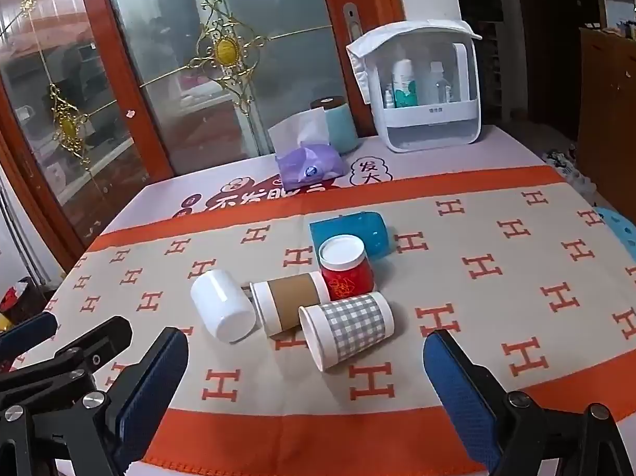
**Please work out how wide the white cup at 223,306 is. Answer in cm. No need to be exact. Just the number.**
6

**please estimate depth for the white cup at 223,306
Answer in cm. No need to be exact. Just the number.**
38

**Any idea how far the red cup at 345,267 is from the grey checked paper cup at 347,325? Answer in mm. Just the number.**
72

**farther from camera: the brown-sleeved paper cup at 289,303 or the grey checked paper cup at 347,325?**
brown-sleeved paper cup

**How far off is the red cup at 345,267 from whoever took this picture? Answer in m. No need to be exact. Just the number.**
0.35

